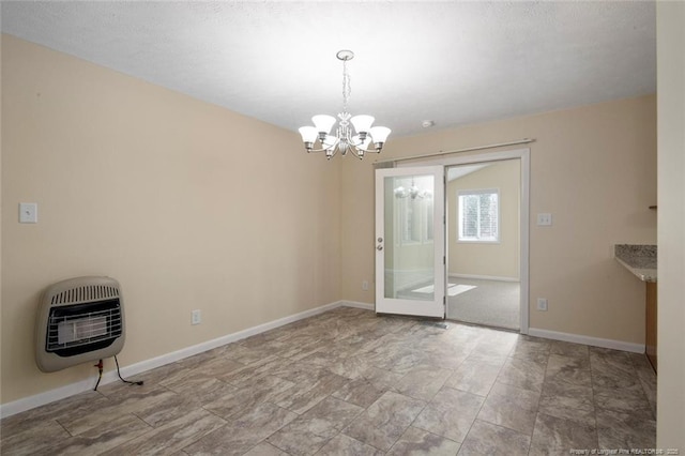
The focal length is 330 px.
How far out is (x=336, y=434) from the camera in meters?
1.86

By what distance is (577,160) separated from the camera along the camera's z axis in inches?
131

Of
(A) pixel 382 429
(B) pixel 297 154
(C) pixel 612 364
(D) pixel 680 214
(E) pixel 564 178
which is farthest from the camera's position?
(B) pixel 297 154

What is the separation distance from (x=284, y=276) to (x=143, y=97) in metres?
2.29

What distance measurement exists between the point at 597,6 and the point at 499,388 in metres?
2.46

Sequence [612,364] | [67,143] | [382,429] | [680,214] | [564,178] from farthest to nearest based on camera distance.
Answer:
[564,178] → [612,364] → [67,143] → [382,429] → [680,214]

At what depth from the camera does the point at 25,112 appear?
2.11 meters

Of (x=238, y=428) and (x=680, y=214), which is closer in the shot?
(x=680, y=214)

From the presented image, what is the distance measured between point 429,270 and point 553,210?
1517 mm

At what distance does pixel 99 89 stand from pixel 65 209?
927 millimetres

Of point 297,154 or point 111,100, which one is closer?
point 111,100

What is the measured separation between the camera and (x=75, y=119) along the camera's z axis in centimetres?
233

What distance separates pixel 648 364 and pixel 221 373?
357cm

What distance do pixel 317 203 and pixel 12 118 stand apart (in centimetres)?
299

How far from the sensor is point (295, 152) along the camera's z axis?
4129 millimetres

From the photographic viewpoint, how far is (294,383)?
2.47 metres

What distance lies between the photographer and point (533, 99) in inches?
122

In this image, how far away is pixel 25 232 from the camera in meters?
2.12

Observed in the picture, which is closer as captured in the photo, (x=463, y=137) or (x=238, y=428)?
(x=238, y=428)

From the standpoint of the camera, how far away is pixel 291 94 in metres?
2.96

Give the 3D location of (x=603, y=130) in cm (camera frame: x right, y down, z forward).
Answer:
(256, -96, 321)

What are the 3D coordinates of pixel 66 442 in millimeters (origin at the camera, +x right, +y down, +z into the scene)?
(-1513, 1178, 1797)

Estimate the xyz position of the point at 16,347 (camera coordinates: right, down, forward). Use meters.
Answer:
(-2.07, 0.76, 2.08)
